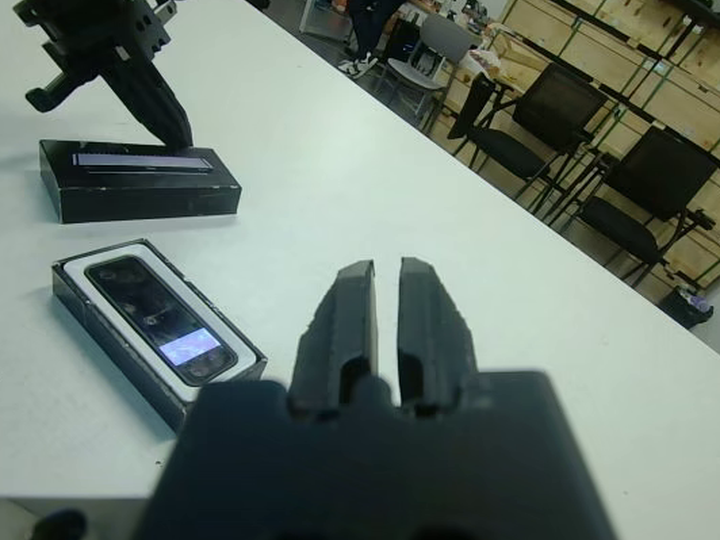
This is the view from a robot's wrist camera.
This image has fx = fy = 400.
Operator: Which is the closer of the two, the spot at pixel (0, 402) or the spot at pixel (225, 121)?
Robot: the spot at pixel (0, 402)
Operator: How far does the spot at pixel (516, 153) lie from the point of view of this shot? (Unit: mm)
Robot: ~2240 mm
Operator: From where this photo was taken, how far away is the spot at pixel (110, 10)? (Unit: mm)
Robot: ~255 mm
